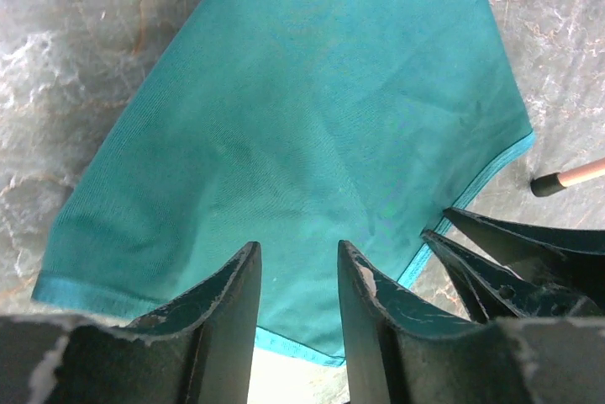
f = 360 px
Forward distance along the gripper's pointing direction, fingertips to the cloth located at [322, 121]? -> 2.8 inches along the approach axis.
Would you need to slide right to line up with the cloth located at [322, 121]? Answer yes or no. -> Yes.
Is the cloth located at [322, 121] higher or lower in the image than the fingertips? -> In the image, the cloth located at [322, 121] appears higher than the fingertips.
